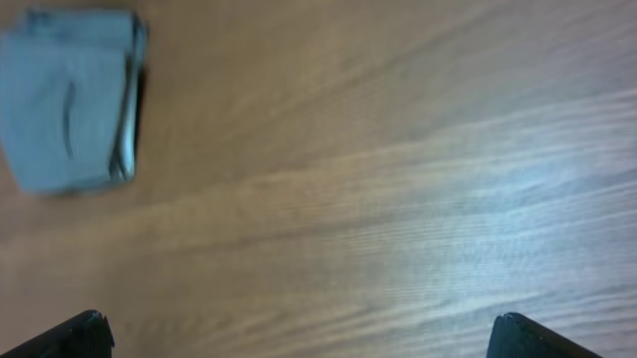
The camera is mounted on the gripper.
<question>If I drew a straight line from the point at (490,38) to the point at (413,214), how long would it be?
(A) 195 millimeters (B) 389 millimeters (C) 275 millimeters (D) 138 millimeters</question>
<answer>A</answer>
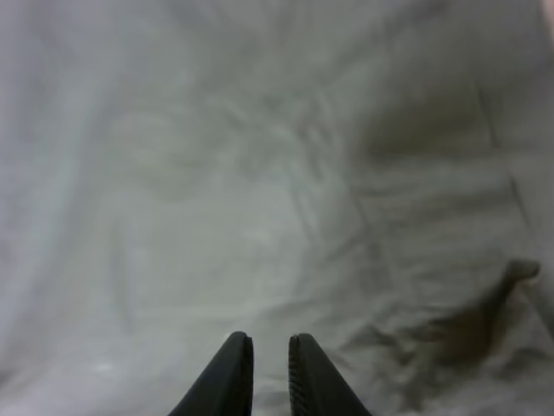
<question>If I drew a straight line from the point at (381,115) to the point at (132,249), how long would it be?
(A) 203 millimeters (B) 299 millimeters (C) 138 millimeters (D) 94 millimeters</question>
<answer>C</answer>
